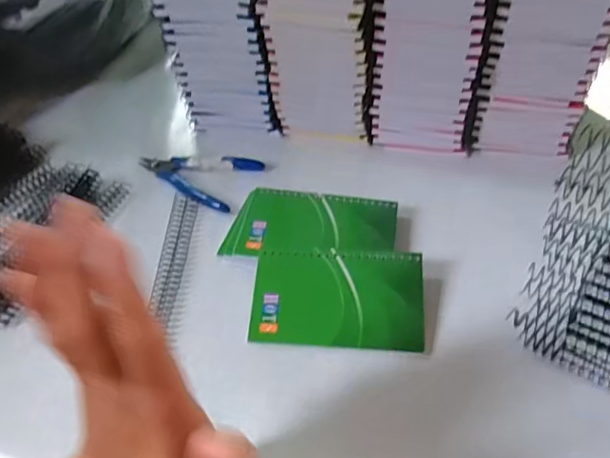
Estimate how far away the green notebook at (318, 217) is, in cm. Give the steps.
Endpoints: (233, 221), (396, 221)
True size: about 14.0 cm
Apparent size = 396 - 233 = 163 px
Focal length: about 520 px
Distance from the camera = focal length * true size / apparent size = 520 * 14.0 / 163 = 44.7 cm
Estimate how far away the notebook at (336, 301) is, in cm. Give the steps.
Endpoints: (252, 294), (424, 305)
True size: about 13.2 cm
Apparent size = sqrt((424 - 252)^2 + (305 - 294)^2) = 172 px
Distance from the camera = focal length * true size / apparent size = 520 * 13.2 / 172 = 39.9 cm
